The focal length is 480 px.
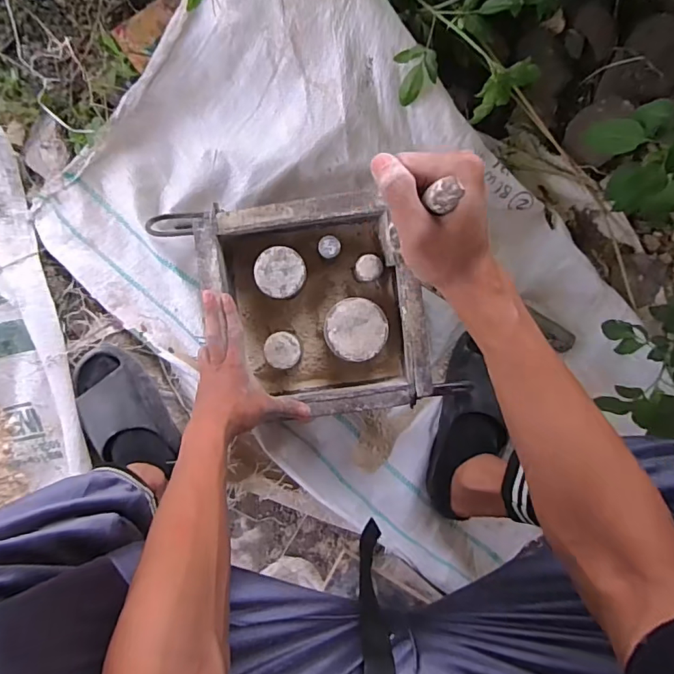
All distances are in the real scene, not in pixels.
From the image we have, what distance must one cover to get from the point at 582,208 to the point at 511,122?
15.2cm

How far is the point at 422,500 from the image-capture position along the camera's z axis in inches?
26.30

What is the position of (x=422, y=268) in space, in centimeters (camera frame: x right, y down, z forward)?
(5.5, -4.4, 30.7)

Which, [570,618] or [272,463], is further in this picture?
[272,463]

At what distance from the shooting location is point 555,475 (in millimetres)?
320

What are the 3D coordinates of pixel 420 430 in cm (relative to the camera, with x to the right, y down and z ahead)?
(11.7, 13.1, 67.4)

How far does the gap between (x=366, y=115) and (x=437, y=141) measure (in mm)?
93

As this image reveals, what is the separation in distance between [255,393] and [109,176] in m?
0.361

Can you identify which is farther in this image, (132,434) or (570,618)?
(132,434)

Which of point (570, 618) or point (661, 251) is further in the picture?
point (661, 251)

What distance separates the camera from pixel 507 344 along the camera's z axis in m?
0.319

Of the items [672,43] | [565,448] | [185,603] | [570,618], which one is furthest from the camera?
[672,43]

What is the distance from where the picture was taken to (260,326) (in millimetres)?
621

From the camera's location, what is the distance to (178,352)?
2.162 ft

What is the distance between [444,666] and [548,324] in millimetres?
441

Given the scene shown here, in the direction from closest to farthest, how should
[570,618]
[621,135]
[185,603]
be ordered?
[185,603] < [570,618] < [621,135]

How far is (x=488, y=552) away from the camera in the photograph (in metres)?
0.685

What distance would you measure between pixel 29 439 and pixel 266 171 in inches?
19.19

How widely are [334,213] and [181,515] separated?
13.70 inches

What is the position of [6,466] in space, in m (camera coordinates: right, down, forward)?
(-0.449, 0.176, 0.654)

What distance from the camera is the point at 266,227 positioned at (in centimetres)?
54.5

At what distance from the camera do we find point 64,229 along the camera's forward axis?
2.143 ft

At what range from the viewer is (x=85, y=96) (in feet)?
2.068
